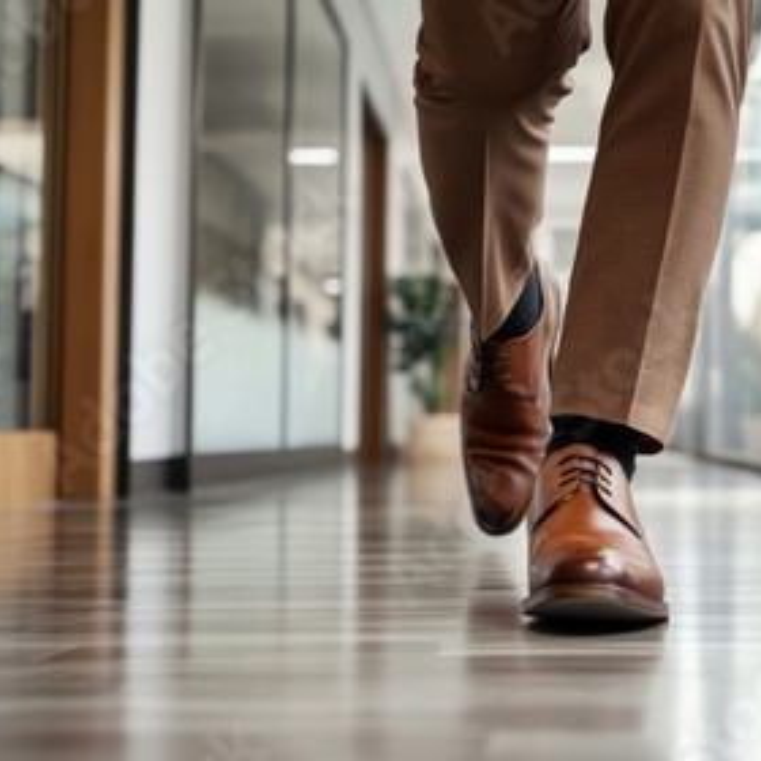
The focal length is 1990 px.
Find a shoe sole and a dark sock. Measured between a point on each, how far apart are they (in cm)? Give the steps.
Shoe sole: at (593, 604), depth ~ 164.8 cm
Dark sock: at (599, 438), depth ~ 174.6 cm
Offset in the image plane ~ 13.5 cm
Depth offset = 174.6 - 164.8 = 9.8 cm
Total distance = sqrt(offset in the image plane**2 + depth offset**2) = sqrt(13.5**2 + 9.8**2) = 16.7 cm
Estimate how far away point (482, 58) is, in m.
1.887
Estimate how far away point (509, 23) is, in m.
1.870
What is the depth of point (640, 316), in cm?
173.3
